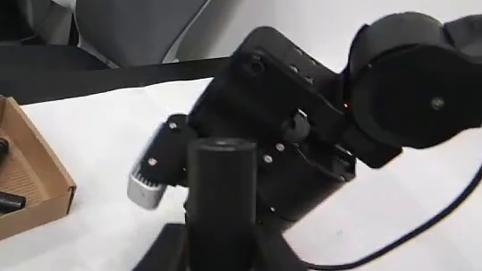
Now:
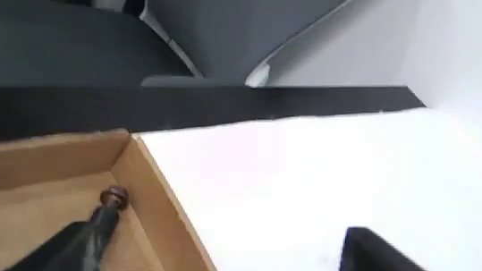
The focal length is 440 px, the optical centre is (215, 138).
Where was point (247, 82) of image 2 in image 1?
hidden
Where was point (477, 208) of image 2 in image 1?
hidden
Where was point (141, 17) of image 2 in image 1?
[79, 45]
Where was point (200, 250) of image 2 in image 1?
[49, 152]
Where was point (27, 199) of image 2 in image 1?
out of view
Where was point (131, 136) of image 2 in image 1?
[6, 98]
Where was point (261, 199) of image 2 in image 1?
[124, 133]
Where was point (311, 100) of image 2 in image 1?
[182, 69]
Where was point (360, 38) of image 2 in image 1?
[244, 21]
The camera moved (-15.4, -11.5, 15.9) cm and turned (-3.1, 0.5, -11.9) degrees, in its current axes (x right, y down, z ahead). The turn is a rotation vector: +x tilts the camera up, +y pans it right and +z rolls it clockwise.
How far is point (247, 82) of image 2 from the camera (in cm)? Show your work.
Match in image 1: hidden, so can't triangulate
Depth by eye ≈ 81.2 cm
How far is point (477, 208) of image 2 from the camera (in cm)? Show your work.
Match in image 1: hidden, so can't triangulate
Depth by eye ≈ 56.5 cm
